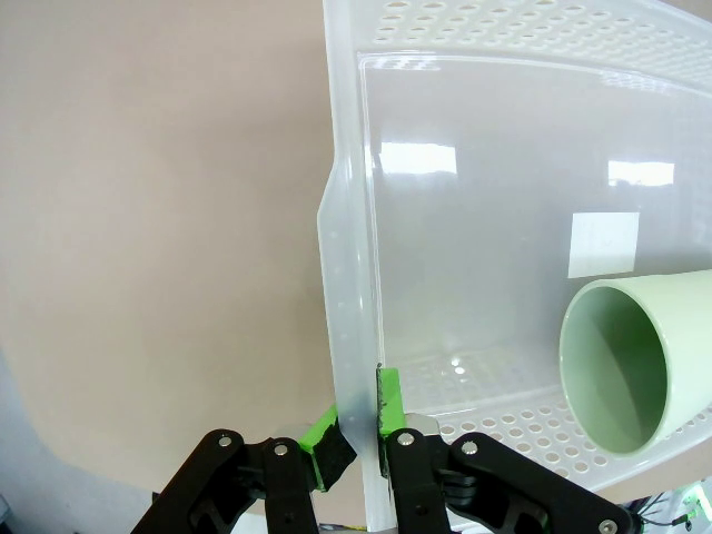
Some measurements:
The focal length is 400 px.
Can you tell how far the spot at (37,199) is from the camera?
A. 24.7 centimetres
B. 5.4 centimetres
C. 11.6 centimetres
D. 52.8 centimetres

A

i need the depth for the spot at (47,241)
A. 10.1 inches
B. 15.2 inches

A

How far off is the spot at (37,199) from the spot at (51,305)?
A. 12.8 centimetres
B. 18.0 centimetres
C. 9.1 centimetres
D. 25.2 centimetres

C

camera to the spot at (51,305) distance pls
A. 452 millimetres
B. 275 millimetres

B

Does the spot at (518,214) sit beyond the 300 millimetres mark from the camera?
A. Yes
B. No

B

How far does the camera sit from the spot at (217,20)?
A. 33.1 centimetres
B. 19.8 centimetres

B

